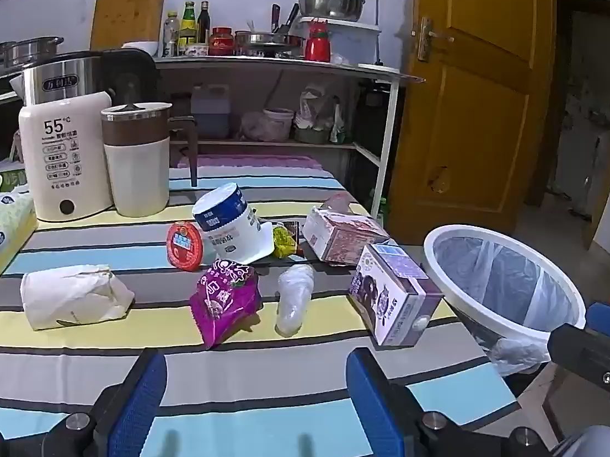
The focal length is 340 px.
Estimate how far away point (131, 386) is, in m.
0.088
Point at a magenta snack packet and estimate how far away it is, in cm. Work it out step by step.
Position in the image: (227, 295)
Edge pixels: (195, 320), (254, 270)
Apparent span = √((254 − 195)² + (320 − 270)²) = 77 px
True span ≈ 5.9 cm
Depth = focal length × true span ÷ apparent span = 340 × 5.9 ÷ 77 = 26.1 cm
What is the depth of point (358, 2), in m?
0.949
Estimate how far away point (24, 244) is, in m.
0.343
